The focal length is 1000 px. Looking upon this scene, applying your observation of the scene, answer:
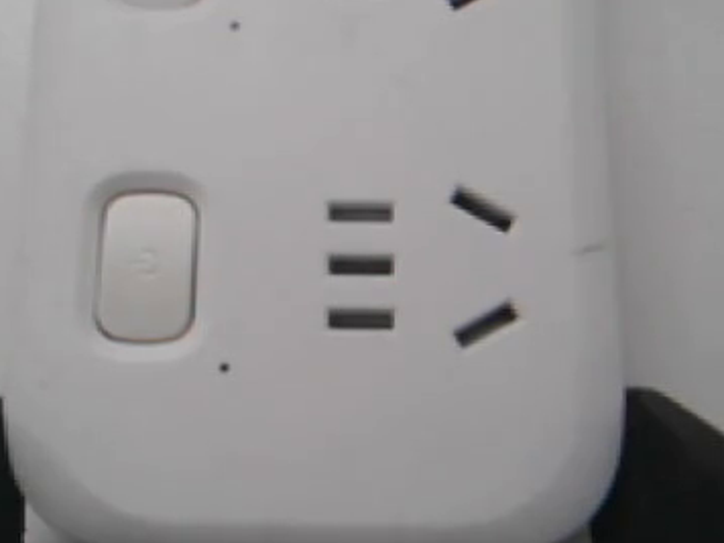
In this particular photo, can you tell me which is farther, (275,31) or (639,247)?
(639,247)

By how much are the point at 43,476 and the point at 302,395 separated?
0.028m

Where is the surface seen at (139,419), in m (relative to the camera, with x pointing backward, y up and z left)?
(-0.102, -0.015, 0.023)

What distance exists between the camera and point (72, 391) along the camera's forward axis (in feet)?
0.337

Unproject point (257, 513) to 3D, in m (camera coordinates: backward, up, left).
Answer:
(-0.101, -0.024, 0.011)

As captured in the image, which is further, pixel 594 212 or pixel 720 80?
pixel 720 80

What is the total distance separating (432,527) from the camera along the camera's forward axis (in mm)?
102

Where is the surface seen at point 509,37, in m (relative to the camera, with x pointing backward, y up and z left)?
(-0.115, 0.027, -0.017)

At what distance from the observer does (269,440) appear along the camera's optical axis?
102 mm

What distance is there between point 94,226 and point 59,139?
0.011m

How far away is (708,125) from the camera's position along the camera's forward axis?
0.154 m

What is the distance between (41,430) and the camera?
4.01 inches

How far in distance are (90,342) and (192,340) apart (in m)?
0.011

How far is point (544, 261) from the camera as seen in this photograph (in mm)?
109

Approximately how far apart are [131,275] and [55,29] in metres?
0.031

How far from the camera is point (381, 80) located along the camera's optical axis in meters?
0.113

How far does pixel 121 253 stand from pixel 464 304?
37 millimetres

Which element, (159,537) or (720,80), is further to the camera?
(720,80)

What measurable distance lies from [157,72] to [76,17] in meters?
0.012

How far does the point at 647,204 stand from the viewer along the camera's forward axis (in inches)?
5.91

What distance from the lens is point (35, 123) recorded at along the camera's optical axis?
11.1cm
